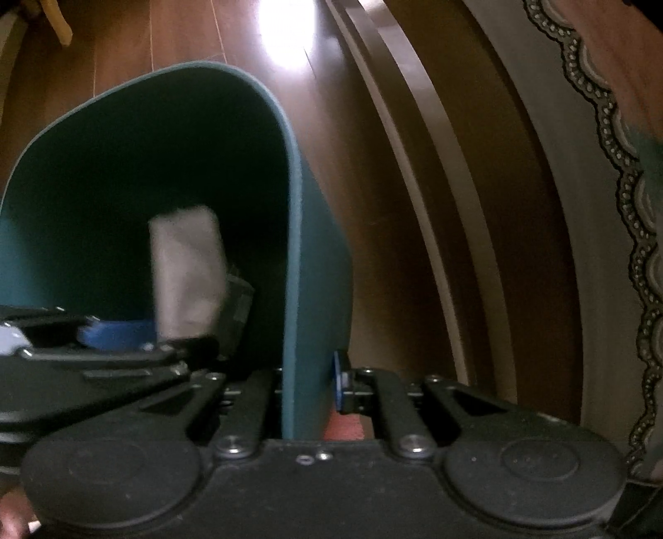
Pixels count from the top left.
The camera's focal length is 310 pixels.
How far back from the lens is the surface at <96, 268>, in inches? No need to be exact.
7 in

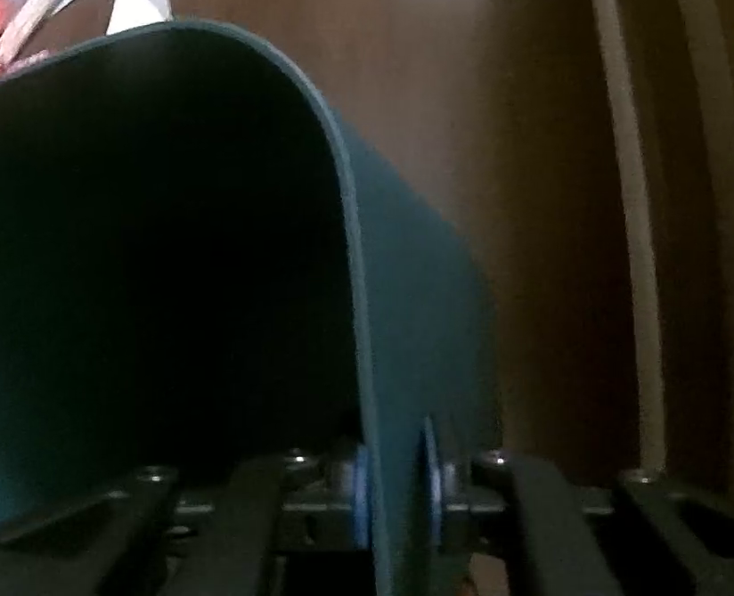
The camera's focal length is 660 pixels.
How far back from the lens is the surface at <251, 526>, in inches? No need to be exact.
3 in

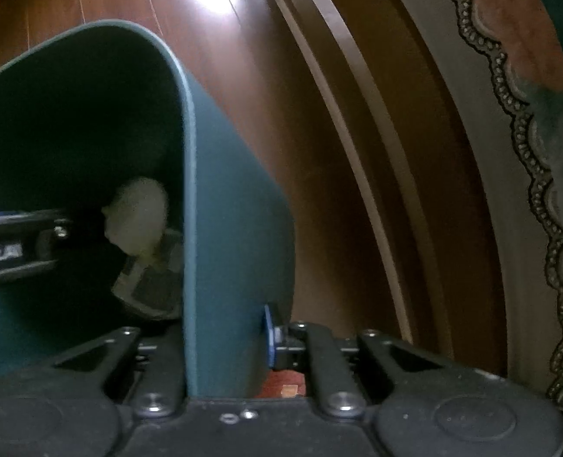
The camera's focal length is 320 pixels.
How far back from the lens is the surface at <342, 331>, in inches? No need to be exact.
18 in

